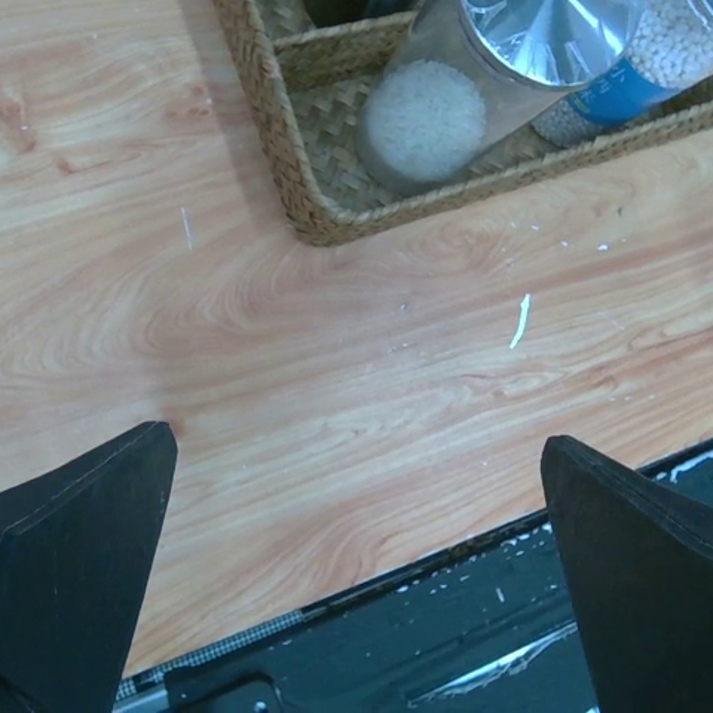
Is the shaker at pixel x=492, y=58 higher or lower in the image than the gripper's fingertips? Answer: Higher
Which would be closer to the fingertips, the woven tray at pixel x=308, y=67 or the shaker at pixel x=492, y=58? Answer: The shaker
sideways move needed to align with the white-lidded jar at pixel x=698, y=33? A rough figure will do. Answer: Right: 13 centimetres
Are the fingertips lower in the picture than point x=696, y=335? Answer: Yep
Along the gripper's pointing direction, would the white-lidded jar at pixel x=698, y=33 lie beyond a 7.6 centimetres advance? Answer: Yep
